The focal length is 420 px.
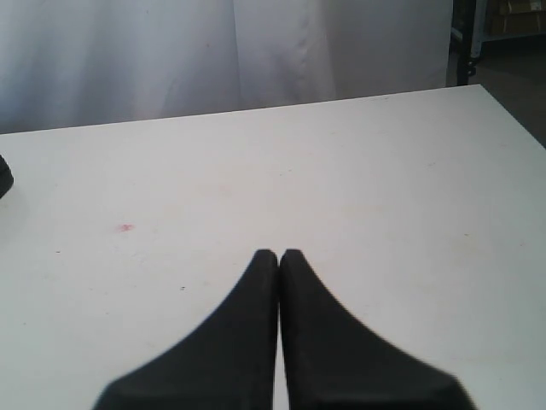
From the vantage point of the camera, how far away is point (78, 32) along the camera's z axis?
79.6 cm

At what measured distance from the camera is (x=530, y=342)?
0.948 ft

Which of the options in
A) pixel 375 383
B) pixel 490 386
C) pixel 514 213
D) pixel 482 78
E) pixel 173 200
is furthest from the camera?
pixel 482 78

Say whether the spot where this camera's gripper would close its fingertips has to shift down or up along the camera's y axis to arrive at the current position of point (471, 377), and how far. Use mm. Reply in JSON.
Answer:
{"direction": "down", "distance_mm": 89}

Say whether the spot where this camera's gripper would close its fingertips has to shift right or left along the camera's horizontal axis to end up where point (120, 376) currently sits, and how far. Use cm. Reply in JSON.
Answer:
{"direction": "left", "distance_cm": 11.0}

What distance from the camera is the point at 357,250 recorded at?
0.38 meters

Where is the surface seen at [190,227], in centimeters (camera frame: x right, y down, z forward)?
(-8.6, 4.2, 44.3)

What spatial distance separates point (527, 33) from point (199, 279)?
10.021 feet

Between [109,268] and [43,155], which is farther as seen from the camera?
[43,155]

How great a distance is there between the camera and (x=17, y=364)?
32.6 cm

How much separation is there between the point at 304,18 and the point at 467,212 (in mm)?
493

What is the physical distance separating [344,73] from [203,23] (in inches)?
11.57

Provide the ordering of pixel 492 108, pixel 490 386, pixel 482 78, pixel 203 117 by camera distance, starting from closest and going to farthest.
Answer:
pixel 490 386, pixel 492 108, pixel 203 117, pixel 482 78

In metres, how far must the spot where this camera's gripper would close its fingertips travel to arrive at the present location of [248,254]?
0.28

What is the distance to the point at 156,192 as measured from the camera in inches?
20.02

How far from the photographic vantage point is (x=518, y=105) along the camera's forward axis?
220.8 cm

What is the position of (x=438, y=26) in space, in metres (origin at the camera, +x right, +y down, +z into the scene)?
(0.332, -0.321, 0.844)

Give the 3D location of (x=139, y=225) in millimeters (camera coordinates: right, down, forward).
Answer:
(-144, 42, 456)

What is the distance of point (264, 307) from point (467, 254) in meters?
0.33

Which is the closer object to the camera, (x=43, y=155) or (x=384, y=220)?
(x=384, y=220)

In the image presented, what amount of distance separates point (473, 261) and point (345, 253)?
105 millimetres

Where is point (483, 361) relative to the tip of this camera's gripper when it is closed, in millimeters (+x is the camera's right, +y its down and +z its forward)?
(139, 82, 162)

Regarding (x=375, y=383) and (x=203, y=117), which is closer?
(x=375, y=383)

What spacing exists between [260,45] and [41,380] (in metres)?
0.65

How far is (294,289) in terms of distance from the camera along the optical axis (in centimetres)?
9.2

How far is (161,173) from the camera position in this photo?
0.55 metres

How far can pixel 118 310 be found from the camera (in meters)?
0.36
